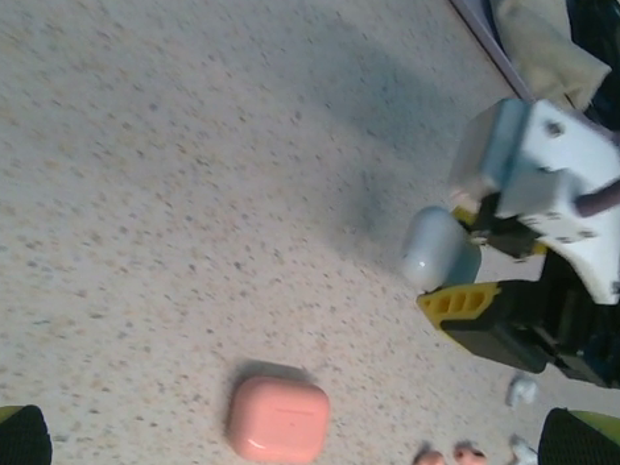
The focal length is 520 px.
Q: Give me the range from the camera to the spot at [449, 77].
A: The depth is 424 millimeters.
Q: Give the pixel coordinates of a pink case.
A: [280, 419]
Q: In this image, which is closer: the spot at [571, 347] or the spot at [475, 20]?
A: The nearer one is the spot at [571, 347].
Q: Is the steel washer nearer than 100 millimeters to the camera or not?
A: I can't answer that: there isn't a steel washer in the photo.
